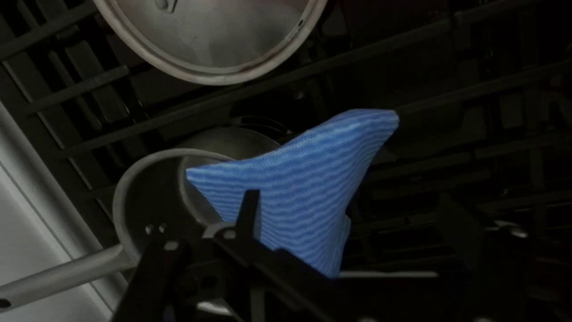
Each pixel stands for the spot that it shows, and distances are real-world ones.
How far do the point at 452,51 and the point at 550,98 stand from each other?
8.1 cm

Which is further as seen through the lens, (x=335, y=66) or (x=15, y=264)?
(x=15, y=264)

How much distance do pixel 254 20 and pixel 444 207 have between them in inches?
7.13

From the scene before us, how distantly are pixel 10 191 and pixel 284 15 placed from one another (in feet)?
1.30

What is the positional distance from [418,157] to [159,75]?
0.25m

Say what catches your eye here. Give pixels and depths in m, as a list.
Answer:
- blue cloth (295,183): 0.202 m

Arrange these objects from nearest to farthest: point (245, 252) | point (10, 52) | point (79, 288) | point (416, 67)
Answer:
point (245, 252)
point (416, 67)
point (10, 52)
point (79, 288)

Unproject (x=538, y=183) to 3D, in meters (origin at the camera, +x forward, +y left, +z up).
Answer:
(0.264, -0.202, -0.017)

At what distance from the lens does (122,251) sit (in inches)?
11.08

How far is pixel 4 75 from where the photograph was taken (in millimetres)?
319

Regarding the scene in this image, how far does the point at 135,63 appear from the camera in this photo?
310 millimetres

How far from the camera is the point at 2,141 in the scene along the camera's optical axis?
0.39 metres

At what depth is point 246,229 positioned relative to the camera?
121 millimetres

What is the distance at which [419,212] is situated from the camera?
0.998 feet

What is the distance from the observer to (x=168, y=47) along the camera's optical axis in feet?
0.86

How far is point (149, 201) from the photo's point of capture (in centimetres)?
29.3

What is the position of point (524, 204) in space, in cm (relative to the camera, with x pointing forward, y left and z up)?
(27.4, -19.8, -3.4)

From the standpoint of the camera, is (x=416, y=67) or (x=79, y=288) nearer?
(x=416, y=67)
